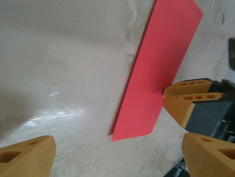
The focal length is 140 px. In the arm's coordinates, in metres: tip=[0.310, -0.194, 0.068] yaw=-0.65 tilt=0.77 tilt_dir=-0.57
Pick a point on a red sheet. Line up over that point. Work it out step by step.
Red sheet: at (161, 66)
Going straight down, the gripper lands at: (76, 109)
Error right in the picture: about 0.134 m
Error up in the picture: about 0.017 m
Picture right, in the arm's axes = (cos(yaw), sin(yaw)) = (cos(-0.65), sin(-0.65)) = (0.796, -0.605)
Picture up, in the arm's axes = (-sin(yaw), cos(yaw)) = (0.605, 0.796)
Move = error right * picture right + error up * picture up = 0.134 * (0.796, -0.605) + 0.017 * (0.605, 0.796) = (0.117, -0.068) m
Goal = tip + move = (0.310, -0.194) + (0.117, -0.068) = (0.427, -0.262) m
Length of the move = sqrt(0.117^2 + (-0.068)^2) = 0.135 m
Lined up before the move (within 0.02 m)? 0.135 >= 0.02, so no
